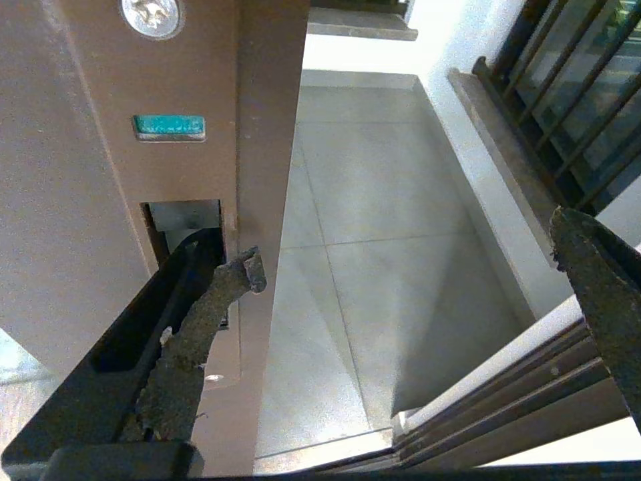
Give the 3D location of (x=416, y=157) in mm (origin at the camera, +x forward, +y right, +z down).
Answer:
(1671, 377, -321)

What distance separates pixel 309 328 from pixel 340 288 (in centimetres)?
16.1

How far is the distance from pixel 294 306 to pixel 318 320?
83 millimetres

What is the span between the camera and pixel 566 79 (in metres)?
1.293

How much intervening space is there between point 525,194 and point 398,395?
727 millimetres

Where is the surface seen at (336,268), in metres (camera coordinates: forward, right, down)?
(1.385, 0.053, 0.092)

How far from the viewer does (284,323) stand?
4.176ft

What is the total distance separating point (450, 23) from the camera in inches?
62.86

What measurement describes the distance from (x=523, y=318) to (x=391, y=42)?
3.738ft

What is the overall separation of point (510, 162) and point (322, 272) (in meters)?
0.706

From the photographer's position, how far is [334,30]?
1.556m

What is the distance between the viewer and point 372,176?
1.591m

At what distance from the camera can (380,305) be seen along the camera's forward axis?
4.419ft

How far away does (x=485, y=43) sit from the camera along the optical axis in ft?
5.015

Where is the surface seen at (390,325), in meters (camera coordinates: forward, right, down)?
(1.321, 0.219, 0.261)

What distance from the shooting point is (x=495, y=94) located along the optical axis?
1.502 m

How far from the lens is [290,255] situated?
1.376 m

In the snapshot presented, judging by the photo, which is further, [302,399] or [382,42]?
[382,42]

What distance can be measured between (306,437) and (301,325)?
305 millimetres
